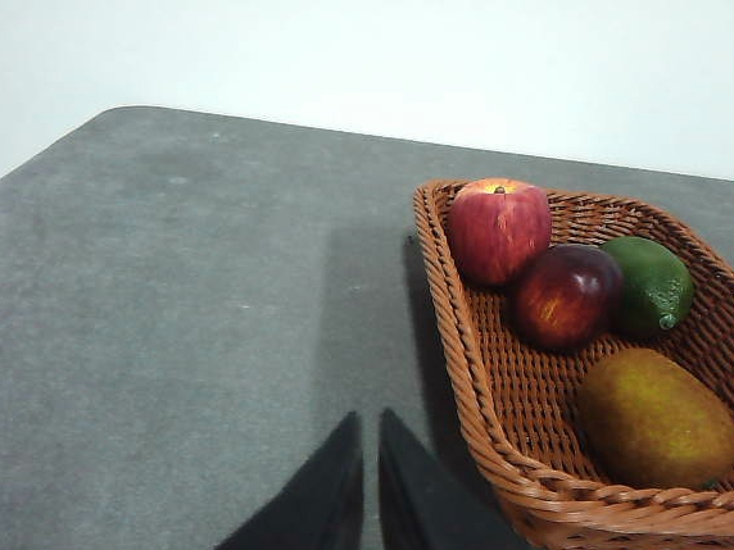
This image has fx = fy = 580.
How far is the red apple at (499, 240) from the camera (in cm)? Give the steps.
Physical size ≈ 7.3 cm
Opposite edges: (499, 178), (499, 285)
Size in pixels = 285 − 178 = 107 px
Depth = focal length × physical size ÷ size in pixels = 580 × 7.3 ÷ 107 = 39.6 cm
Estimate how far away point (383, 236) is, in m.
0.479
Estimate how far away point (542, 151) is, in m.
0.735
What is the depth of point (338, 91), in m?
0.690
